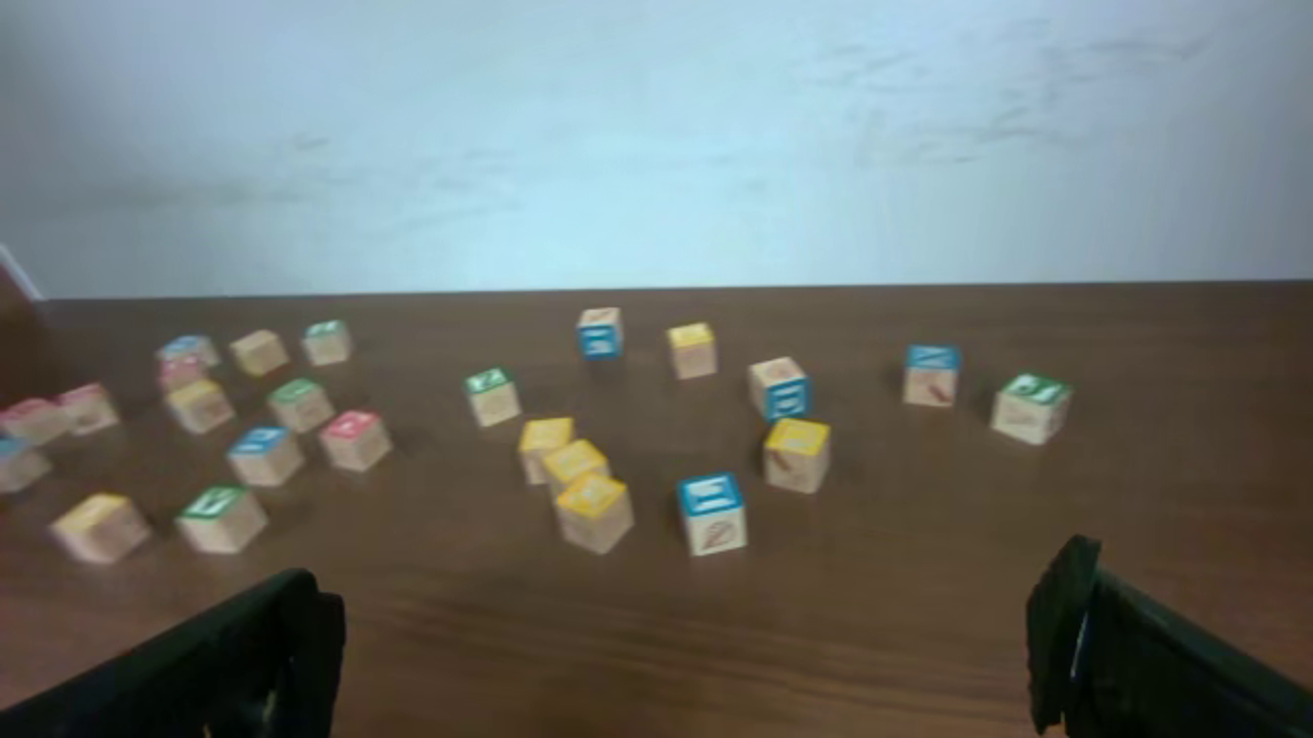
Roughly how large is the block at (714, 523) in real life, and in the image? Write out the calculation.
Physical size ≈ 4.2 cm
Opposite edges: (705, 476), (720, 550)
Apparent size = sqrt((720 - 705)^2 + (550 - 476)^2) = 76 px
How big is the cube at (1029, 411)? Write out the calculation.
Physical size ≈ 4.1 cm
Opposite edges: (1022, 438), (1039, 377)
Apparent size = sqrt((1039 - 1022)^2 + (438 - 377)^2) = 63 px
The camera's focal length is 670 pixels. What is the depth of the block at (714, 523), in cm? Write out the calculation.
Depth = focal length * physical size / apparent size = 670 * 4.2 / 76 = 37.0 cm
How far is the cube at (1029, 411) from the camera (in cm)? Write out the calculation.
Depth = focal length * physical size / apparent size = 670 * 4.1 / 63 = 43.6 cm
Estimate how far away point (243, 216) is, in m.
0.758
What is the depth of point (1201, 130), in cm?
51.5
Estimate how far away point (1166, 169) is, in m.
0.534
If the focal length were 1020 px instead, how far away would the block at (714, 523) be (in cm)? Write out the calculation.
Depth = focal length * physical size / apparent size = 1020 * 4.2 / 76 = 56.4 cm
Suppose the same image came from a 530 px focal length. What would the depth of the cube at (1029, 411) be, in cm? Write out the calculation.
Depth = focal length * physical size / apparent size = 530 * 4.1 / 63 = 34.5 cm
